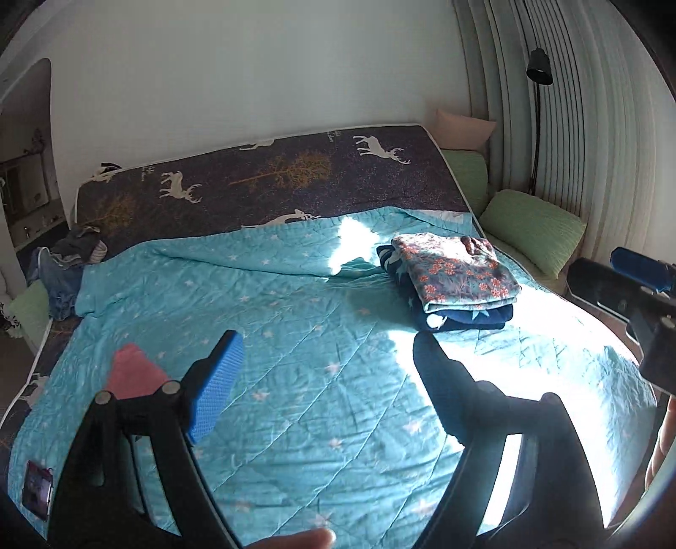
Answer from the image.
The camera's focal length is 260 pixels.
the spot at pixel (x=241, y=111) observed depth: 103.5 cm.
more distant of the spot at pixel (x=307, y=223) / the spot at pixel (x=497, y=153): The spot at pixel (x=497, y=153).
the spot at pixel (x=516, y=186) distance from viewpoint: 108.4 cm.
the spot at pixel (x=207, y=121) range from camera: 101.2 cm.
